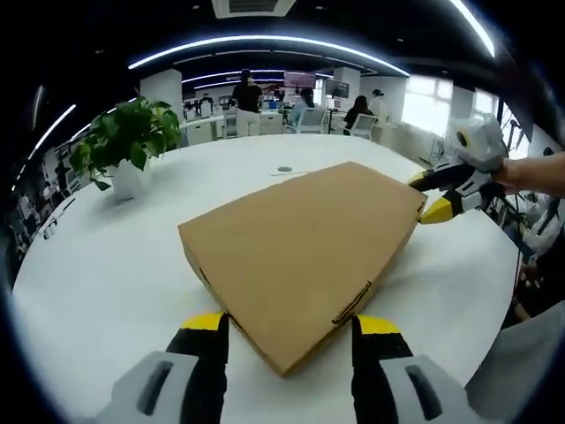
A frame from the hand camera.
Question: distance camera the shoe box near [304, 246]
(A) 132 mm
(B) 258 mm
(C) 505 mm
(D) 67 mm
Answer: A

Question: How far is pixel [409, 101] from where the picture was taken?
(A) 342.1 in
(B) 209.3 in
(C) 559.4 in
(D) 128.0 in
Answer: D

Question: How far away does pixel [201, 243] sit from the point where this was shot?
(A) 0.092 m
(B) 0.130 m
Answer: B

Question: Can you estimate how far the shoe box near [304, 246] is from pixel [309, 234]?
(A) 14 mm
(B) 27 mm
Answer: A

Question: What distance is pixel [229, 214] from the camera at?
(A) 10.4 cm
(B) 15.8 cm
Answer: B

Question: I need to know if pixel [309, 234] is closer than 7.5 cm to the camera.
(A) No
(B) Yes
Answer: A

